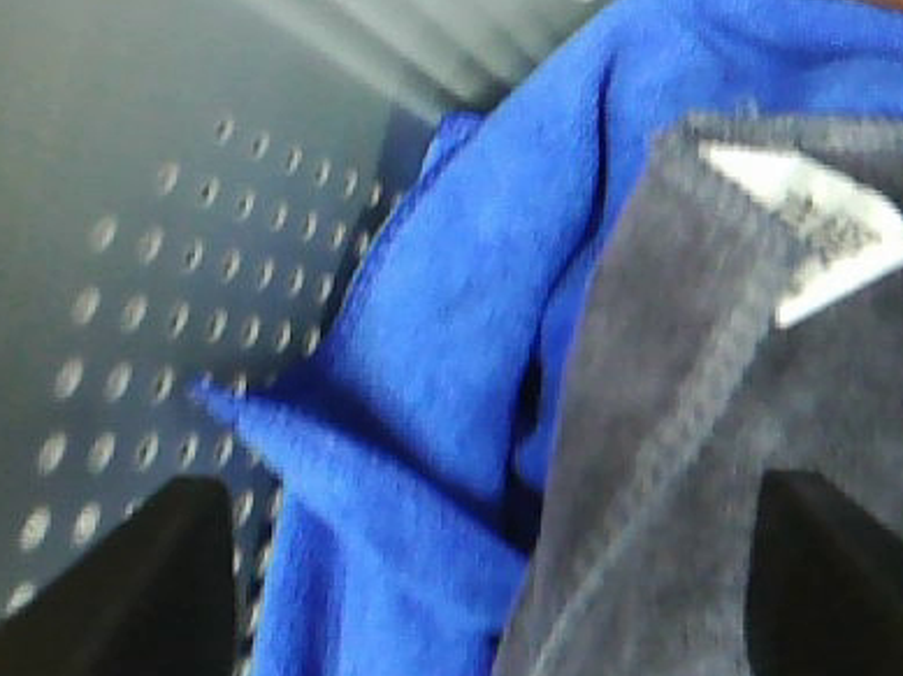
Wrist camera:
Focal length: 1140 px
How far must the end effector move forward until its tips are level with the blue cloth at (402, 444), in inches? approximately 2.9 in
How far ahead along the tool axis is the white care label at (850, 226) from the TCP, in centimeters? approximately 5.3 cm
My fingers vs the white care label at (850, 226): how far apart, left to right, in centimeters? right by 5.3 cm
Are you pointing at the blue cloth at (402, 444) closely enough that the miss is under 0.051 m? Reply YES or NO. YES
